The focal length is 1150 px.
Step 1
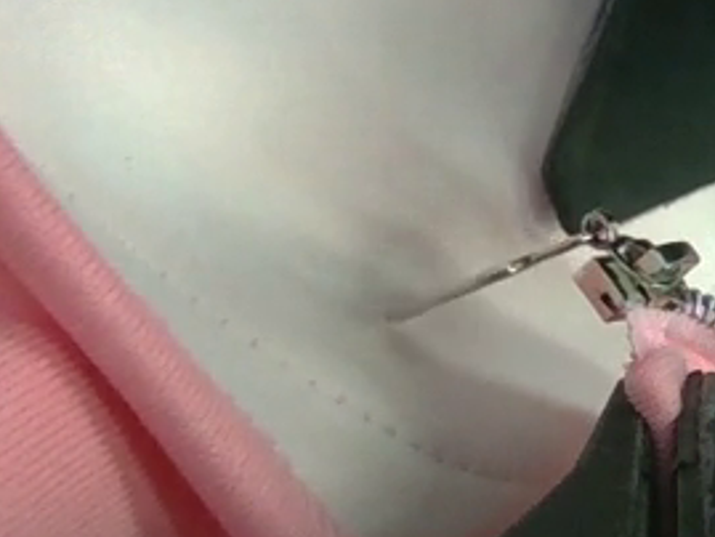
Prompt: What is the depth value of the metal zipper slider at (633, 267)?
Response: 15.1 centimetres

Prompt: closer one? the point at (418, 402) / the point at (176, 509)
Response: The point at (176, 509)

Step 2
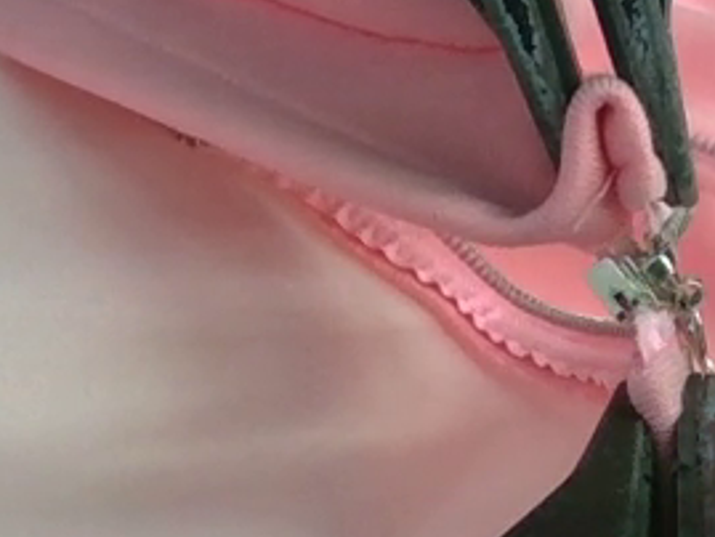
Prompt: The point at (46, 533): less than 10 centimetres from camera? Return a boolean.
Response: False

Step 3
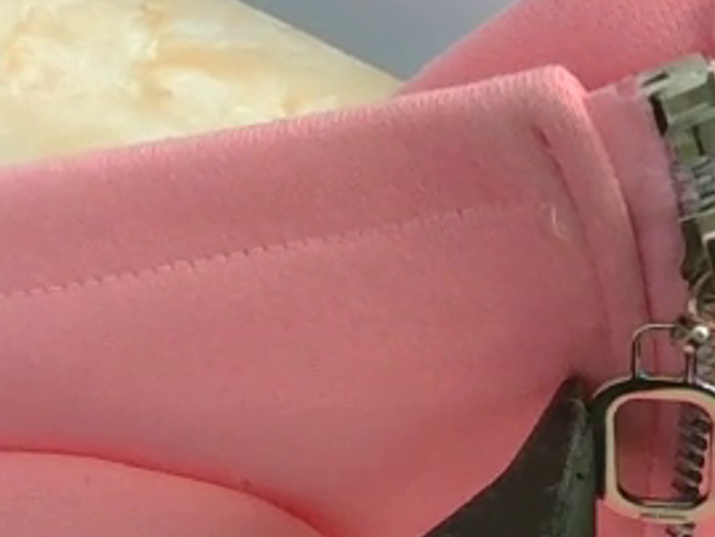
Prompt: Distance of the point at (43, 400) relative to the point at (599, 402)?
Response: 6.4 centimetres

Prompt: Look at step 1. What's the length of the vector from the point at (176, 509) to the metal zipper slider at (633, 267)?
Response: 7.1 centimetres

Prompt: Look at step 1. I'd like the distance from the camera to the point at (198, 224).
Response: 13.9 centimetres

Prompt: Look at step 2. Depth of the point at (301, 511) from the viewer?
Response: 20.2 centimetres

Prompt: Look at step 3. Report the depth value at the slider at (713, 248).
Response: 12.0 centimetres

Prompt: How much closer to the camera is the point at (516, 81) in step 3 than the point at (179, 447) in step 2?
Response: 8.4 centimetres

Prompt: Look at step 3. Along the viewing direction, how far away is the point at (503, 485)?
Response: 10.7 centimetres

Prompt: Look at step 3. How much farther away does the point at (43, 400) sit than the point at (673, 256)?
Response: 2.4 centimetres

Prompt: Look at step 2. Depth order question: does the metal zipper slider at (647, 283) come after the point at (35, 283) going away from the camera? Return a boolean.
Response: False

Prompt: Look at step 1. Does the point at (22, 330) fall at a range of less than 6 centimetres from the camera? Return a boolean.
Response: False

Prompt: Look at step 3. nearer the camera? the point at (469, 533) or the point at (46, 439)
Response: The point at (469, 533)

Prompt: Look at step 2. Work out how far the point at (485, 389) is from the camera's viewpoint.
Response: 22.3 centimetres

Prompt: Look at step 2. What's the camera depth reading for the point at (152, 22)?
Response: 21.3 centimetres

